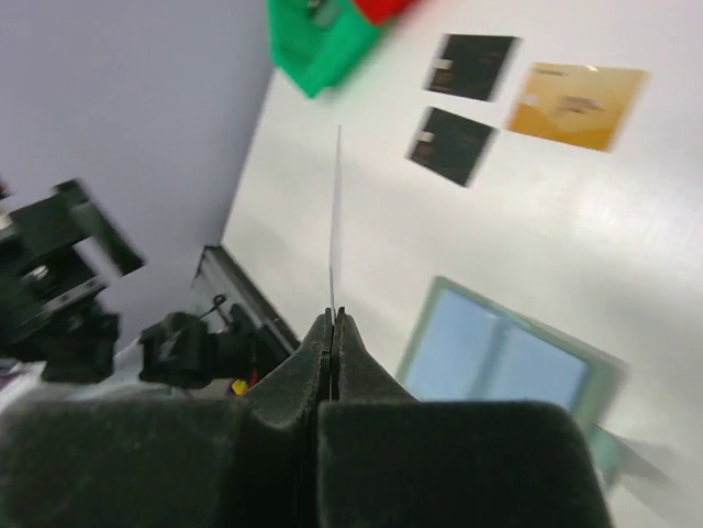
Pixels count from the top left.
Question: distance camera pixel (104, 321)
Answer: Roughly 42.1 cm from the viewpoint.

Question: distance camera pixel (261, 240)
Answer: Roughly 64.5 cm from the viewpoint.

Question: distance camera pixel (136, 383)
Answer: Roughly 52.4 cm from the viewpoint.

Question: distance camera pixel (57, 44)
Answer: Roughly 57.8 cm from the viewpoint.

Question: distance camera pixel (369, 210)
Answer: Roughly 46.0 cm from the viewpoint.

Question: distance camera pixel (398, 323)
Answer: Roughly 40.6 cm from the viewpoint.

